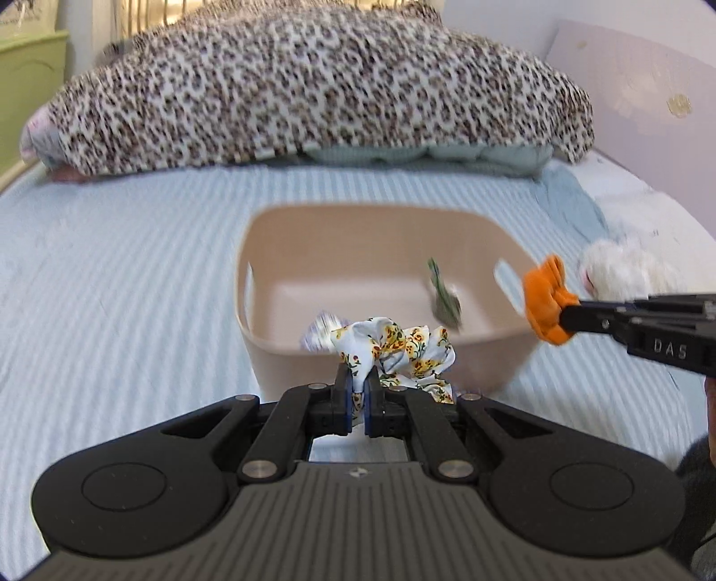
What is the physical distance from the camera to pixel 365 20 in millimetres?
576

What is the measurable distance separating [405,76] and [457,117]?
151 millimetres

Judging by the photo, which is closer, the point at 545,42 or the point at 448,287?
the point at 448,287

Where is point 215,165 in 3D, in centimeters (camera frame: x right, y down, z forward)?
(-30.9, -26.7, 63.1)

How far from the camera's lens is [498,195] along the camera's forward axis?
0.690 meters

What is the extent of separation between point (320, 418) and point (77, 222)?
65.5cm

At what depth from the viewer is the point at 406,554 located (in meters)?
0.038

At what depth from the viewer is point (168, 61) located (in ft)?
1.686

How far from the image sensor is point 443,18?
970 millimetres

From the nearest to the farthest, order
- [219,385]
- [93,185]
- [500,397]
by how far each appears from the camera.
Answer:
[219,385] < [500,397] < [93,185]

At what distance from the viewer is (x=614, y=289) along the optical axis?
0.364 m

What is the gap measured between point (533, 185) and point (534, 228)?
0.256m

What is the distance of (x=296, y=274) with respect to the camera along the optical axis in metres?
0.402

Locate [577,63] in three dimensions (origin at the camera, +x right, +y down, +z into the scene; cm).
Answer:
(90.2, -94.4, 91.5)

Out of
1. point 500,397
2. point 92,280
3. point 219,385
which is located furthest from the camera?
point 92,280

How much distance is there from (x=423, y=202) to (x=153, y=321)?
51.5cm

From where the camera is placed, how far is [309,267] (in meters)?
0.401

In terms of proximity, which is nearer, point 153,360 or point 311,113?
point 153,360

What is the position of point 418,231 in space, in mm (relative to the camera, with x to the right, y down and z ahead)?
(72, -73, 400)

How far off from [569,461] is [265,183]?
0.641m

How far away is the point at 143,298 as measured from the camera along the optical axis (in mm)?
354

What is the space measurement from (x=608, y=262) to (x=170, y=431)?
54.0 cm

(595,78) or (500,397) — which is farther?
(595,78)
